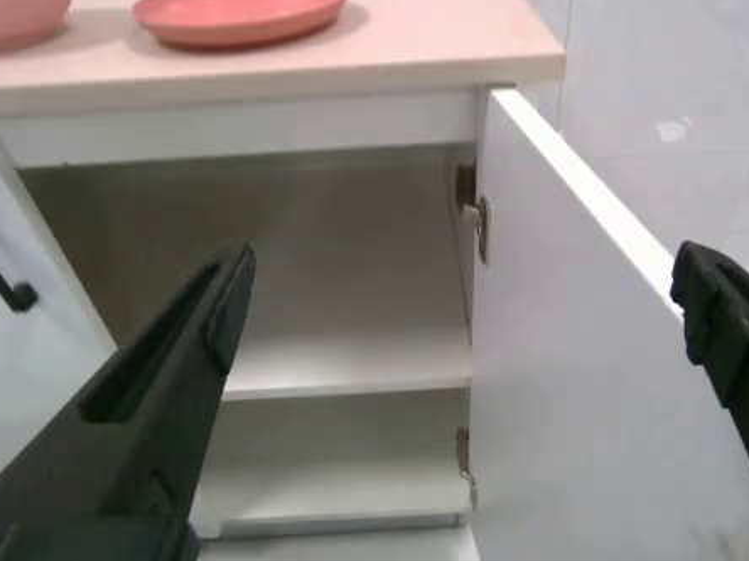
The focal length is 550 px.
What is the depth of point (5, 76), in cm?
36.6
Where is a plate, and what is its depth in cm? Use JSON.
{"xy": [242, 5], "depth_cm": 47.5}
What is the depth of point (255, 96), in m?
0.358
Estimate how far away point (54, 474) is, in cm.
6.7
